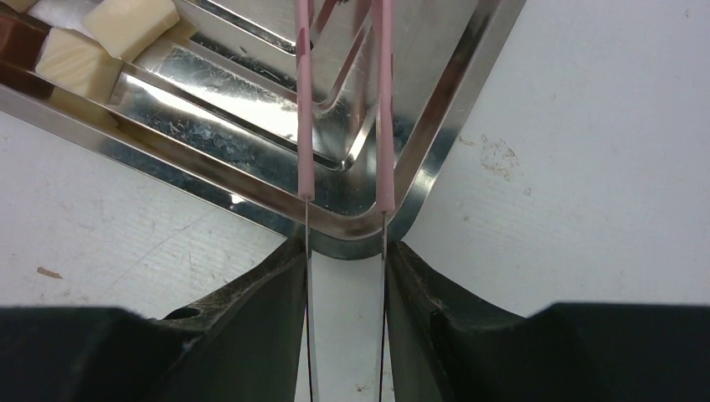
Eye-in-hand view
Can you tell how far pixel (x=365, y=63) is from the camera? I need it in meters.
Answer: 0.188 meters
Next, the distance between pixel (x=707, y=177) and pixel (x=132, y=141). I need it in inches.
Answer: 12.7 inches
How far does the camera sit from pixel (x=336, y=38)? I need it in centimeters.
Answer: 18.5 centimeters
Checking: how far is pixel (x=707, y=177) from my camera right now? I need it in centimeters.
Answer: 21.5 centimeters
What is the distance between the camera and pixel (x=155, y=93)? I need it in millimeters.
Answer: 180 millimeters
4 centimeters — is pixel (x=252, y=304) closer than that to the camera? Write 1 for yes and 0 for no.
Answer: 0
